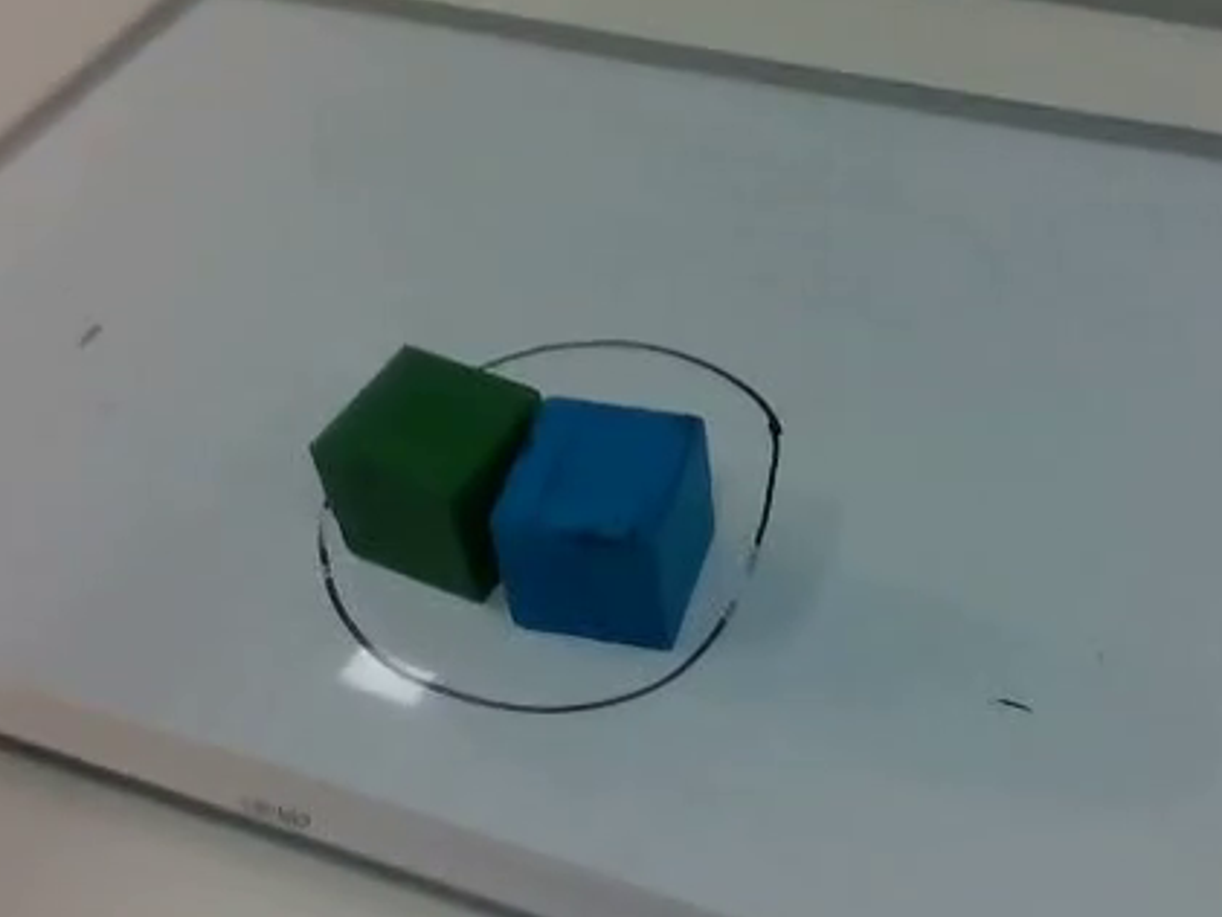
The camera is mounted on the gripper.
The photo places the blue cube at x=605, y=503 at a depth of 47.9 cm.
The real-world width of the green cube at x=419, y=454 is close to 5.5 cm.
